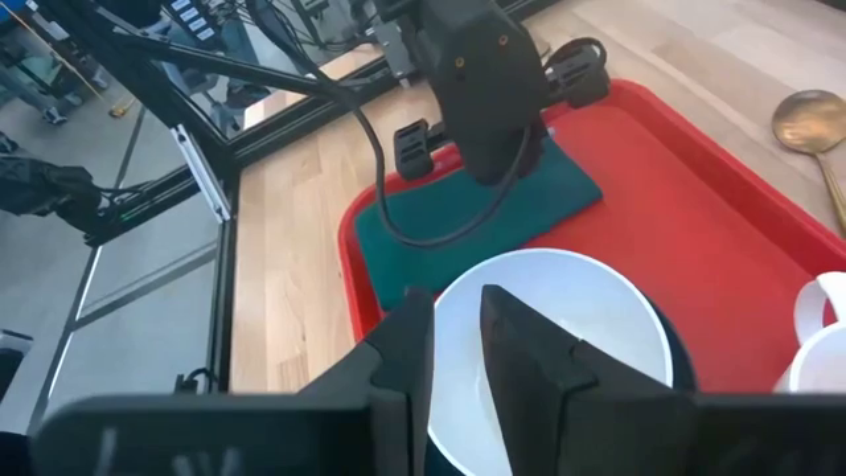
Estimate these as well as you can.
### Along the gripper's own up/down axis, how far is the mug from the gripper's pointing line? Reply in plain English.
Go 0.070 m down.

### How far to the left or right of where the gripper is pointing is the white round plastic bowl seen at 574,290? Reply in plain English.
Estimate: 0.093 m right.

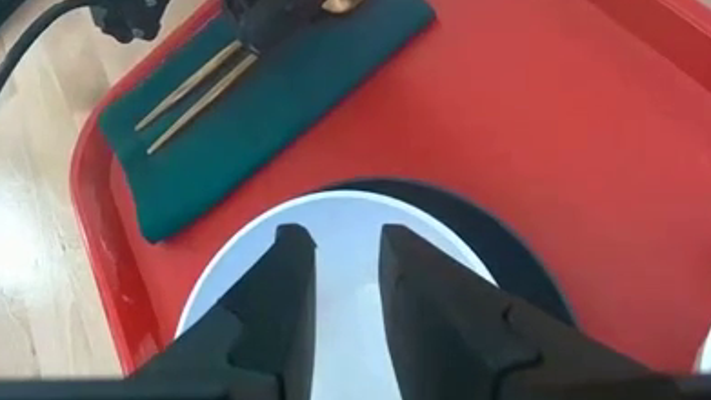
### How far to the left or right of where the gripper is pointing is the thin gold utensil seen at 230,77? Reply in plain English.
Estimate: 0.056 m left.

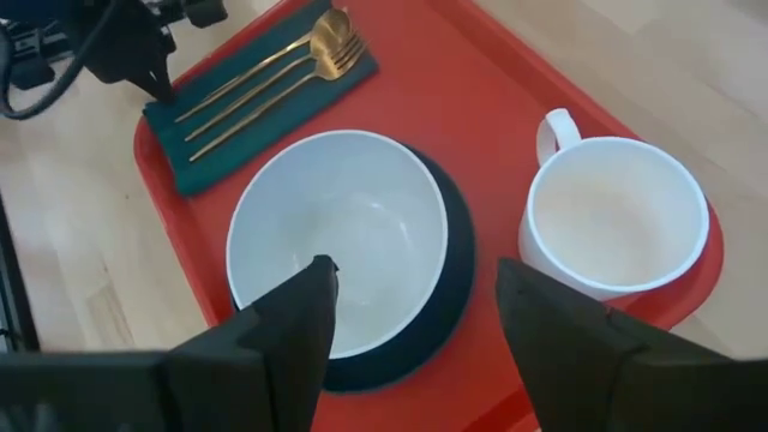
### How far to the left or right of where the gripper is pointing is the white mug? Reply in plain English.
Estimate: 0.132 m right.

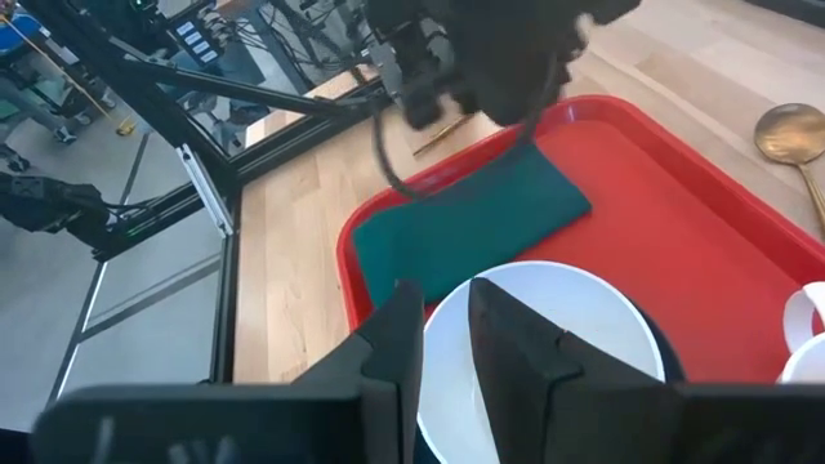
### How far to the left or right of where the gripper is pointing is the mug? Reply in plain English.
Estimate: 0.174 m right.

